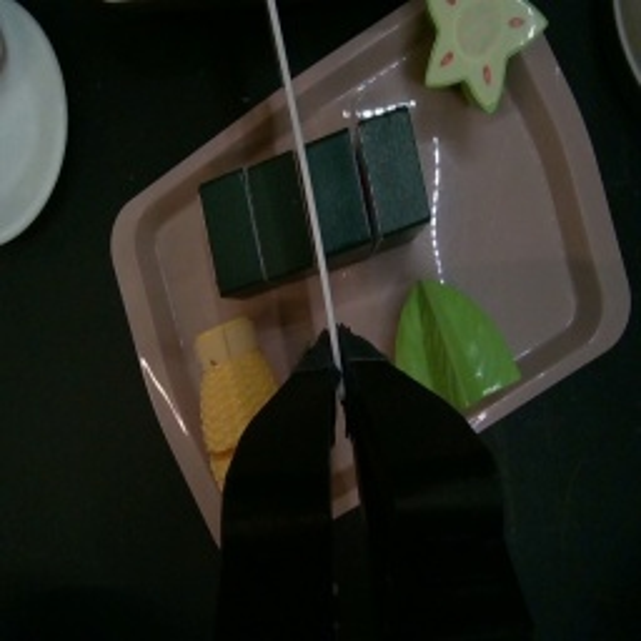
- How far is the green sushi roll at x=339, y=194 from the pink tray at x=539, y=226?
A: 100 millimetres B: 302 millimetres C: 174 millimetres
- A
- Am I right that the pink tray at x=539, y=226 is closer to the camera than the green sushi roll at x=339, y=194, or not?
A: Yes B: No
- B
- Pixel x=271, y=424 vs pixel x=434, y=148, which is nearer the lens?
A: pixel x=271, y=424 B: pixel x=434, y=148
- A
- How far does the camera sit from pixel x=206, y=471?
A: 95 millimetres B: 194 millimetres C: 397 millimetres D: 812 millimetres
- B
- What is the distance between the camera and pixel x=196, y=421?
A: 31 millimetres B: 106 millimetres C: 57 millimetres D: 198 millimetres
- D
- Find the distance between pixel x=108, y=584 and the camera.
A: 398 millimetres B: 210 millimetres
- B
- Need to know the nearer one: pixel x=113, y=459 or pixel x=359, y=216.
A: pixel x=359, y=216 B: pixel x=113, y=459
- A
